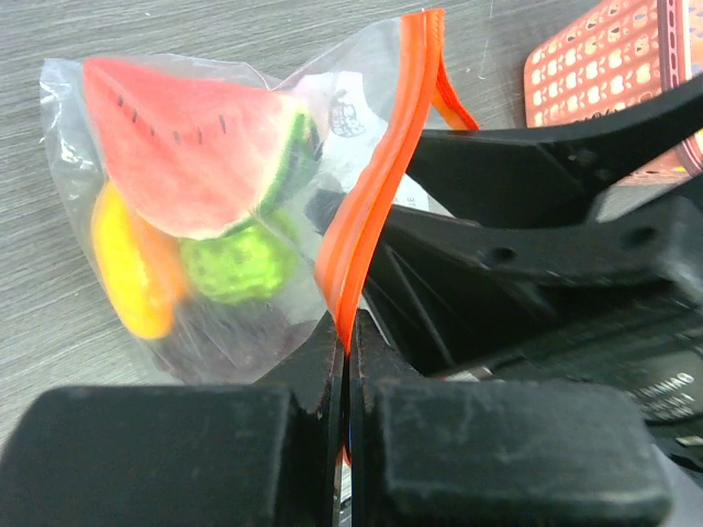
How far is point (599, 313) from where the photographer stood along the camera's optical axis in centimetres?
9.6

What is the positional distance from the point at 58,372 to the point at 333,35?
0.351 meters

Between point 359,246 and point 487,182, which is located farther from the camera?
point 487,182

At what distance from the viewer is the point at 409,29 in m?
0.142

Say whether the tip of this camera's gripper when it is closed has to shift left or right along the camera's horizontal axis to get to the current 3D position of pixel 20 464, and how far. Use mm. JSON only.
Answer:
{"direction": "left", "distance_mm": 22}

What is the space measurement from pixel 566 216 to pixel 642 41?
10.24 inches

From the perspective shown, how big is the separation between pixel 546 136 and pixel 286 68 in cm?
27.2

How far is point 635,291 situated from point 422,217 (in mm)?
64

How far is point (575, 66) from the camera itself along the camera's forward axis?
397 mm

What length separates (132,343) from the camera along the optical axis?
0.319 metres

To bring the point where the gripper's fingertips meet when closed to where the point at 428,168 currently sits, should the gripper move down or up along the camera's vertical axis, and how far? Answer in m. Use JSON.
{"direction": "up", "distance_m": 0.060}

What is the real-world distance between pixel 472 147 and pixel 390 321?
7.8 centimetres

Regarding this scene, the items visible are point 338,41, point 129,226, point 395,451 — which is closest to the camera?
point 395,451

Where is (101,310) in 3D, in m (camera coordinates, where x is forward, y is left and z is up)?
(0.311, 0.182, -0.033)

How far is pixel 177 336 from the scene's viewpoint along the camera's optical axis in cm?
31.9

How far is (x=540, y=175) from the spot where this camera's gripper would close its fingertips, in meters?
0.093

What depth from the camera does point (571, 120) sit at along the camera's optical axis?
1.340 ft

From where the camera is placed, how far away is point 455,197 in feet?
0.641

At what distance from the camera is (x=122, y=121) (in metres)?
0.277

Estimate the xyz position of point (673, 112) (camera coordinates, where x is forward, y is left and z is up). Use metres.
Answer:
(0.132, -0.100, 0.047)

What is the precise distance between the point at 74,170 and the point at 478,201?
10.86 inches

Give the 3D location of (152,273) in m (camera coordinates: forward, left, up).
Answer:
(0.299, 0.139, -0.006)

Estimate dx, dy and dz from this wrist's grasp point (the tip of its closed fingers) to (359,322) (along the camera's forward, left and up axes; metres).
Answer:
(-0.024, -0.005, 0.000)

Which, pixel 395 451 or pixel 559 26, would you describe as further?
pixel 559 26

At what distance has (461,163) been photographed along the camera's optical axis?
0.182 m

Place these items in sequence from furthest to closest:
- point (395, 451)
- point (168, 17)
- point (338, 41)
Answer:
point (338, 41) > point (168, 17) > point (395, 451)
